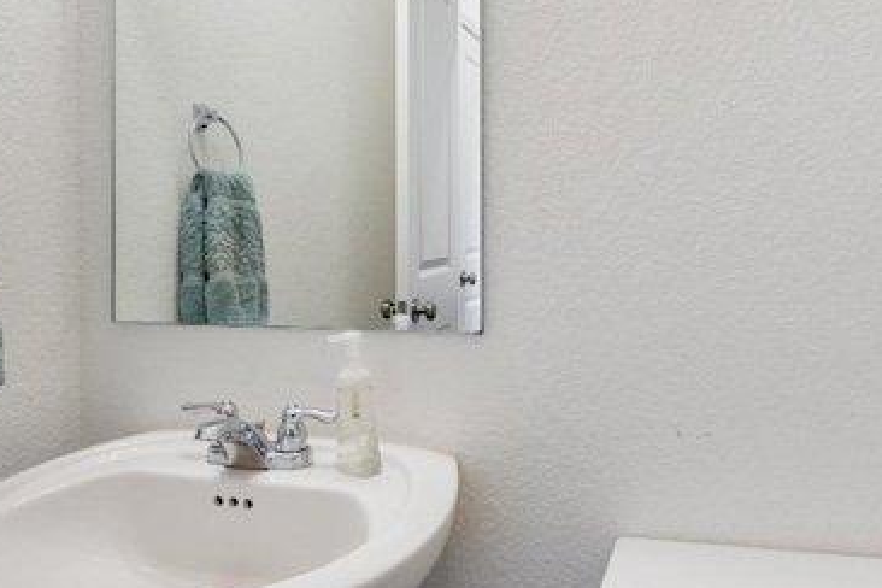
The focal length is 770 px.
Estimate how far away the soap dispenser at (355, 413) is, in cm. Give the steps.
Endpoints: (352, 330), (359, 477)
Actual span ≈ 19.3 cm
Span in the image = sqrt((359 - 352)^2 + (477 - 330)^2) = 147 px
Distance from the camera = focal length * actual span / span in the image = 770 * 19.3 / 147 = 101.1 cm
